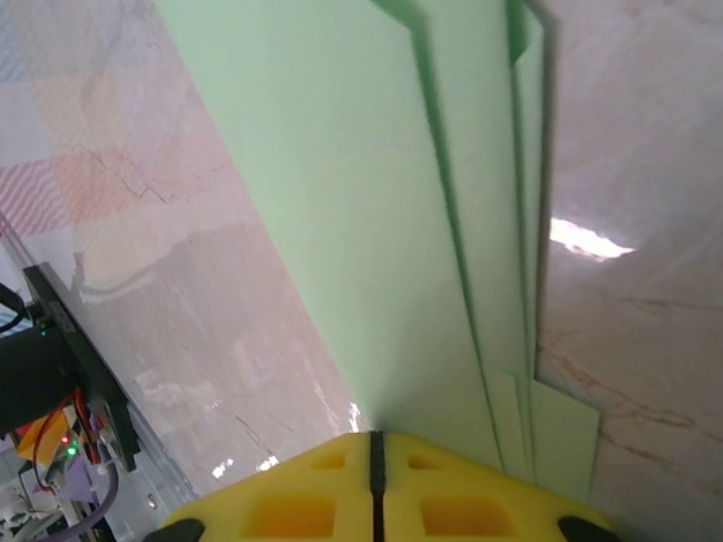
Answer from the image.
Comparing the spot at pixel (74, 285) with the plane near (351, 179), the object at greater depth is the spot at pixel (74, 285).
The range from the camera to the spot at pixel (366, 522) is 0.062 metres.
Of the spot at pixel (68, 72) and the spot at pixel (362, 442), the camera is closer to the spot at pixel (362, 442).
Seen from the camera, the spot at pixel (266, 349) lies further off than the spot at pixel (502, 448) by about 0.052 metres.
The depth of the spot at pixel (580, 477) is 0.063 metres.
Between the spot at pixel (266, 349) and the spot at pixel (502, 448), the distance is 0.067 metres.
